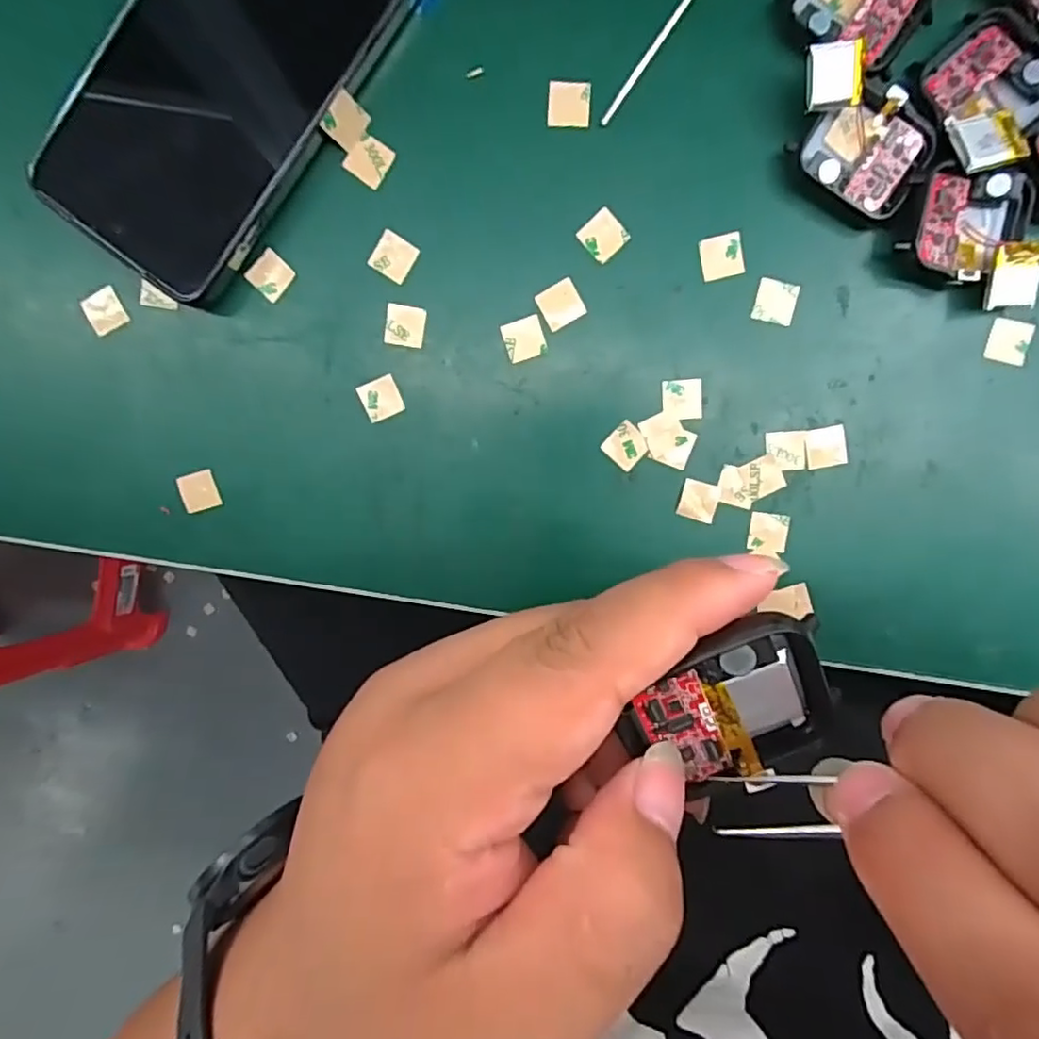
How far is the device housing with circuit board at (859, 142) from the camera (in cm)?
22.4
